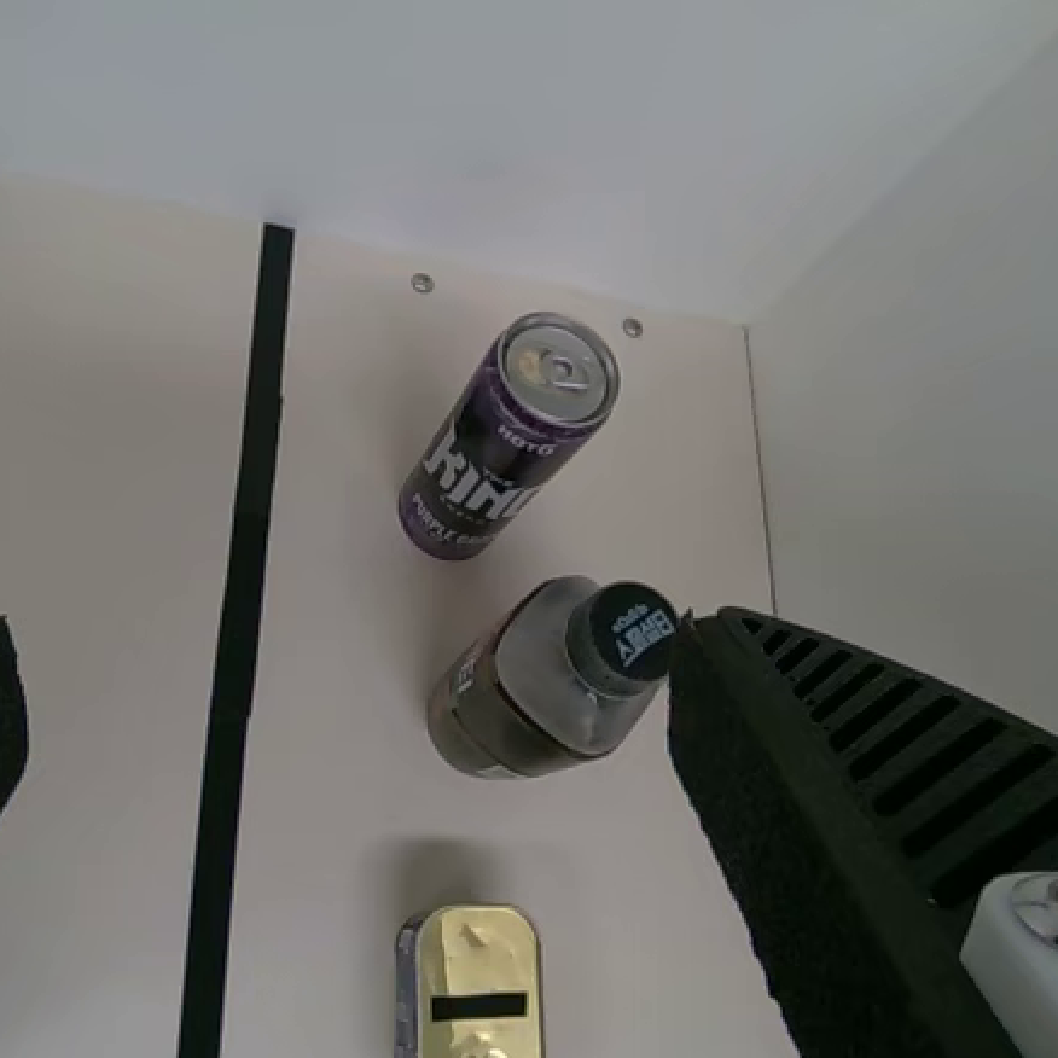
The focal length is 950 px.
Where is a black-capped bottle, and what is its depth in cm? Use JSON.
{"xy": [539, 692], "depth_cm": 36.9}
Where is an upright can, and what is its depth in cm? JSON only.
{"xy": [506, 443], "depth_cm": 40.1}
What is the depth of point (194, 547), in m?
0.48
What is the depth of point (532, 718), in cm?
37.4
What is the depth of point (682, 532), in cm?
56.9
